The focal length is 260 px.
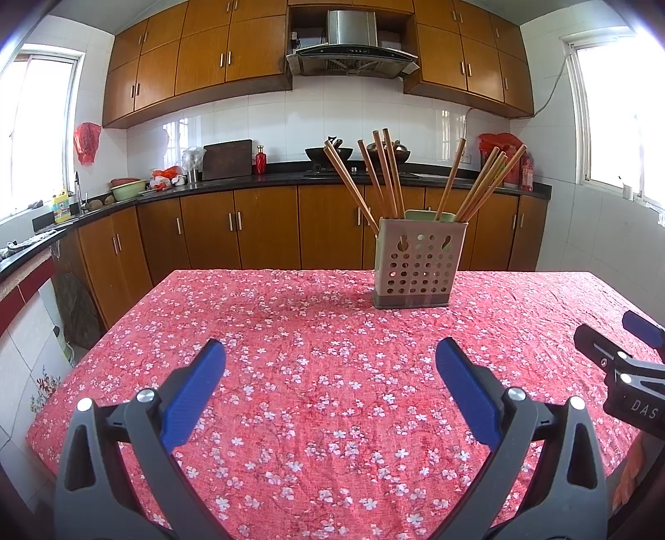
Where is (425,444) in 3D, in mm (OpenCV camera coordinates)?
(80, 148, 170)

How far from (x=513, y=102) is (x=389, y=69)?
1.02 metres

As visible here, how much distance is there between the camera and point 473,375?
78mm

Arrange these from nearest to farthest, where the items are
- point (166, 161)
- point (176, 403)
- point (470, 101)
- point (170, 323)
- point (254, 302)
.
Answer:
1. point (176, 403)
2. point (170, 323)
3. point (254, 302)
4. point (470, 101)
5. point (166, 161)

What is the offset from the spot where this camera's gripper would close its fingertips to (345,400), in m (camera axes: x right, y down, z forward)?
(0.014, 0.089, 0.093)

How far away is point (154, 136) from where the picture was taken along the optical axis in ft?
5.16

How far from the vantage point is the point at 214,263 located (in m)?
1.48

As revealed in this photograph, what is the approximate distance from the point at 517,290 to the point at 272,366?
0.47 metres

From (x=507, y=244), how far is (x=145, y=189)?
2.85m

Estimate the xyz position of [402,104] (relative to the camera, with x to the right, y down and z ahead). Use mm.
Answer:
(550, -1286, 1611)

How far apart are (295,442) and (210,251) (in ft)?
4.84

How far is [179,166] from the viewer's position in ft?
5.48

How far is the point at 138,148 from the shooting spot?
159.2 cm

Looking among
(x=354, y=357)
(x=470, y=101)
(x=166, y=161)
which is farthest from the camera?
(x=166, y=161)

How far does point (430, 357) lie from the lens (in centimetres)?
27.2

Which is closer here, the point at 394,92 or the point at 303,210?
the point at 303,210

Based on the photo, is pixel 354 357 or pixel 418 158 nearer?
pixel 354 357

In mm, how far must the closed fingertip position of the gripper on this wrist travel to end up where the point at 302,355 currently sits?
169

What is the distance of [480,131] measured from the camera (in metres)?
1.69

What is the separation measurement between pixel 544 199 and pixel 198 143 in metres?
2.73

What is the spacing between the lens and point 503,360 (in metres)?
0.25

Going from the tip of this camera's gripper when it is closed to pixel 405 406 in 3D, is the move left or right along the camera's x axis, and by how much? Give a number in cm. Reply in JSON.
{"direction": "right", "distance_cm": 7.1}

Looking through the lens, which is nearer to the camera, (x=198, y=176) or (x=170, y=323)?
(x=170, y=323)

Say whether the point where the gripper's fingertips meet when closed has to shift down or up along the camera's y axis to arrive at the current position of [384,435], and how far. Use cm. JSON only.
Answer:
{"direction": "down", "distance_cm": 10.7}

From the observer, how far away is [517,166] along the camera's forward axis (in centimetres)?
144.4

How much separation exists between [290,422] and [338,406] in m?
0.05

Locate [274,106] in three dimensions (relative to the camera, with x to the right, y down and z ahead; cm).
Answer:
(-42.6, -122.4, 158.6)
